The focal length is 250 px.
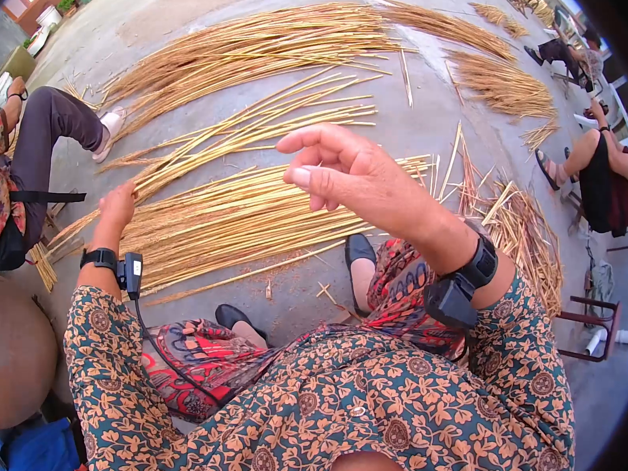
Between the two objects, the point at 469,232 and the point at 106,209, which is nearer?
the point at 469,232

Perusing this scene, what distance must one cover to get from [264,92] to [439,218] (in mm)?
773

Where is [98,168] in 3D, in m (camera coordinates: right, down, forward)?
(-0.792, -0.266, 0.629)

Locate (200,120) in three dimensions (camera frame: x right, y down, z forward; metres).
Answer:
(-0.374, -0.396, 0.702)

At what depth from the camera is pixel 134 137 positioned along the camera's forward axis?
26.16 inches

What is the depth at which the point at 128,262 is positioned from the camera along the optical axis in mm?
291

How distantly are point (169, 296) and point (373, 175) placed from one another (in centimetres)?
71.8

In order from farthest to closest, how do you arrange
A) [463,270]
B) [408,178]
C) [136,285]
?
[136,285]
[463,270]
[408,178]

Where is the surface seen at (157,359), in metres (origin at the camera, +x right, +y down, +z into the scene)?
(-0.197, 0.159, 0.238)

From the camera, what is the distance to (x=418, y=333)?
32.5 cm

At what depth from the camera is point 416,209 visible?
0.172 meters

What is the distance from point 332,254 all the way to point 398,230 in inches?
20.32

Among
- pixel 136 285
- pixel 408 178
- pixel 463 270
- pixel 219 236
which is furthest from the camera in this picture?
pixel 219 236

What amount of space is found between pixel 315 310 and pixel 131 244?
58.3 centimetres

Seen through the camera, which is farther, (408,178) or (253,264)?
(253,264)

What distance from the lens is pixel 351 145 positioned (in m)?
0.176

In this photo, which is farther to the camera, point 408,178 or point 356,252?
point 356,252

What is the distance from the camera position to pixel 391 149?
28.69 inches

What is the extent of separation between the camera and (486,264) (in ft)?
0.610

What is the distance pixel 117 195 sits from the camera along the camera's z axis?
12.86 inches

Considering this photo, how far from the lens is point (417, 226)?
0.177 meters

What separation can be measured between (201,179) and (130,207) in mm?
351

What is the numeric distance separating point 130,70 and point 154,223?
0.785 m
